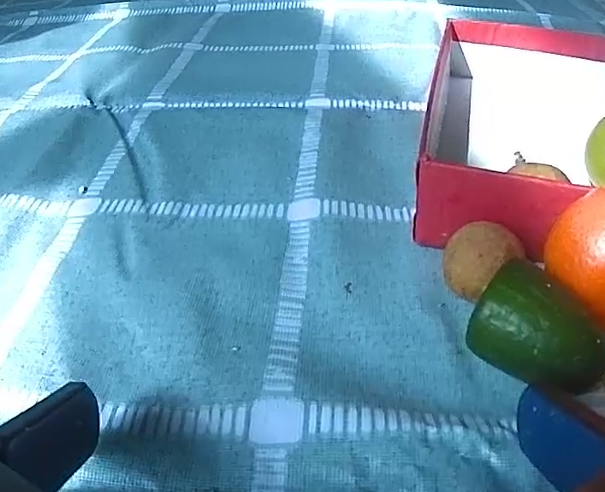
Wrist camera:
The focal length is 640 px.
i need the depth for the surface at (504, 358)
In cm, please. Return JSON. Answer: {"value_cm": 16.1}
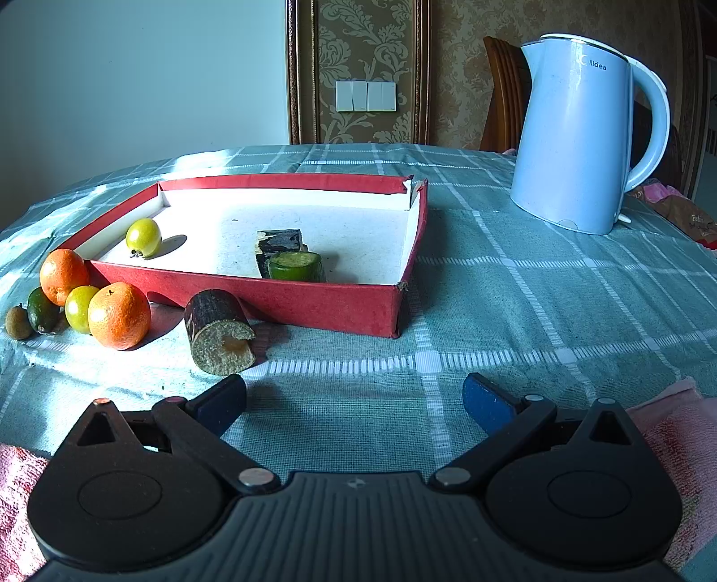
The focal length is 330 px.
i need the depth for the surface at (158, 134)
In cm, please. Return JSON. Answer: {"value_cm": 75.8}
